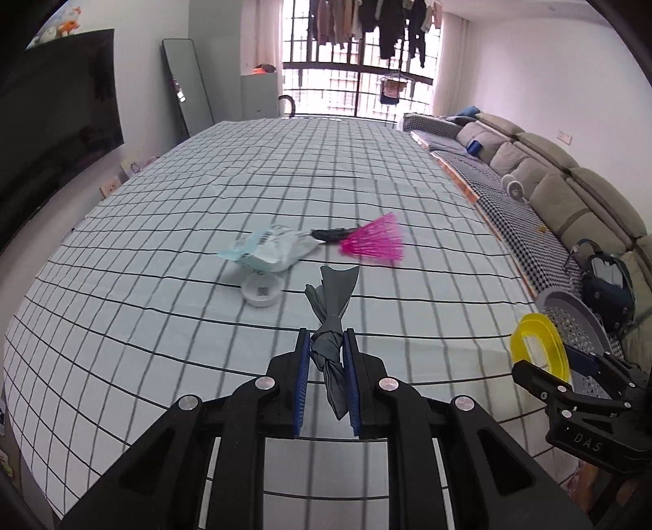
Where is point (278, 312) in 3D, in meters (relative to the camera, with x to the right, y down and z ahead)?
(-0.046, 0.038, 0.232)

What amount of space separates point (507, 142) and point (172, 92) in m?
2.94

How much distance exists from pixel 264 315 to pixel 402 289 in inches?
5.77

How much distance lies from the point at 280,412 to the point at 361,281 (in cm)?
21.2

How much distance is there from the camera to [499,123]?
172.2 centimetres

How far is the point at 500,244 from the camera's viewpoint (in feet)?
1.08

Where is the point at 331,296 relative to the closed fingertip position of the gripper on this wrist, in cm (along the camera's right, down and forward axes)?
(0.3, -2.2, 0.8)

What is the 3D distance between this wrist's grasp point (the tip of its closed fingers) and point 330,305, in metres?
0.02

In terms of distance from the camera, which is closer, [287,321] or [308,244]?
[287,321]

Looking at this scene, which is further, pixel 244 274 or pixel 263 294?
pixel 244 274

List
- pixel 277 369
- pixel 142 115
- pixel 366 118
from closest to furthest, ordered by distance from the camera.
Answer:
pixel 277 369, pixel 142 115, pixel 366 118

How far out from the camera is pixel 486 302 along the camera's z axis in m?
0.25

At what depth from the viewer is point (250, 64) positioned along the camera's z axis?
173.7 centimetres

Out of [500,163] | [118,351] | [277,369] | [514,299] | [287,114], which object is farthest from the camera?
[287,114]

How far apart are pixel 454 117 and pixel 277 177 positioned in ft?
9.73

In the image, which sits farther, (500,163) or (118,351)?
(500,163)

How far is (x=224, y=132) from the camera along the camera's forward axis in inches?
29.49

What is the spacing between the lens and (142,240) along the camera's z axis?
30.0 cm

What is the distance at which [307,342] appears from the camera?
0.360 ft

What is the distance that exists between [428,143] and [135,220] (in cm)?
223.7

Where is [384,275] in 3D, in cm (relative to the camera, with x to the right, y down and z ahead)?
(6.5, 0.4, 27.5)

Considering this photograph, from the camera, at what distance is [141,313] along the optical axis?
214 millimetres

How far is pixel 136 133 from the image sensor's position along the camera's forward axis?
3.686 ft

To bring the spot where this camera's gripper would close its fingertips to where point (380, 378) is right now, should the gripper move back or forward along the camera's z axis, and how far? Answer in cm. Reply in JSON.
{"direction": "back", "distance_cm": 5.1}

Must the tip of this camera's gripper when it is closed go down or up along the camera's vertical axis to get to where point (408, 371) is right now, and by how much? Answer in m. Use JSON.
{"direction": "down", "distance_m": 0.050}

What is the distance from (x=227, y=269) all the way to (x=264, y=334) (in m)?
0.10

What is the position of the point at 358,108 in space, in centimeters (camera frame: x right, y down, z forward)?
(50.6, -256.7, 328.5)
